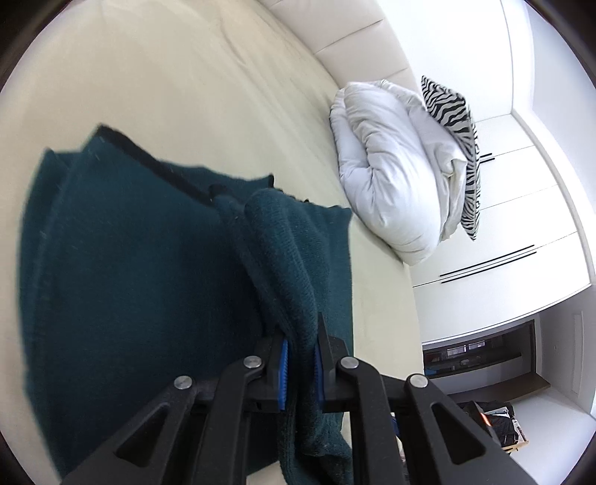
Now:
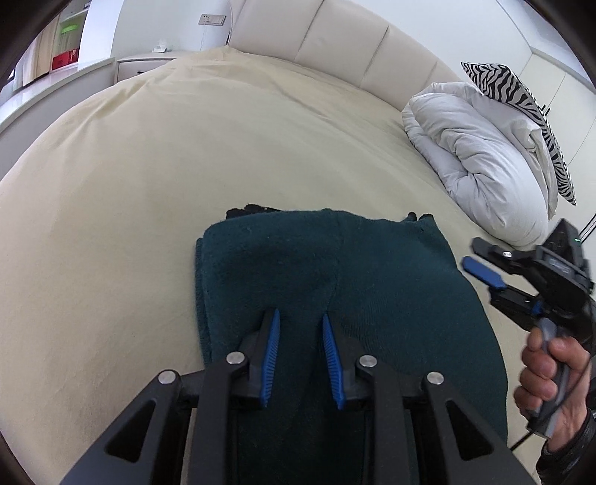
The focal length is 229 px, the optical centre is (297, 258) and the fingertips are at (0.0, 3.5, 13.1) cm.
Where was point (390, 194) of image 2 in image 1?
[258, 150]
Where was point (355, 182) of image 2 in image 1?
[221, 129]
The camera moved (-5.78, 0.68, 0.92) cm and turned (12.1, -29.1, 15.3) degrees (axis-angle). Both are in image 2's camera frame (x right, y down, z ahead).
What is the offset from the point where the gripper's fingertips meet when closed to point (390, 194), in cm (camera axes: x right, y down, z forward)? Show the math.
Same point in image 1: (258, 150)
Lens distortion: too large to triangulate
Depth ≈ 28.2 cm
Right of the camera ≈ 12.4 cm
Down from the camera ≈ -8.6 cm
Offset = (right, down, depth) − fingertips = (12.4, -8.6, 28.2) − (0.0, 3.5, 13.1) = (12.4, -12.1, 15.1) cm
Is that point where the fingertips would close? no
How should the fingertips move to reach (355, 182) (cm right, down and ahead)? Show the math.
Same point in image 1: (221, 129)
Lens distortion: too large to triangulate
Depth ≈ 25.7 cm
Right of the camera ≈ 6.9 cm
Down from the camera ≈ -8.9 cm
Offset = (right, down, depth) − fingertips = (6.9, -8.9, 25.7) − (0.0, 3.5, 13.1) = (6.9, -12.4, 12.6) cm
Is that point where the fingertips would close? no
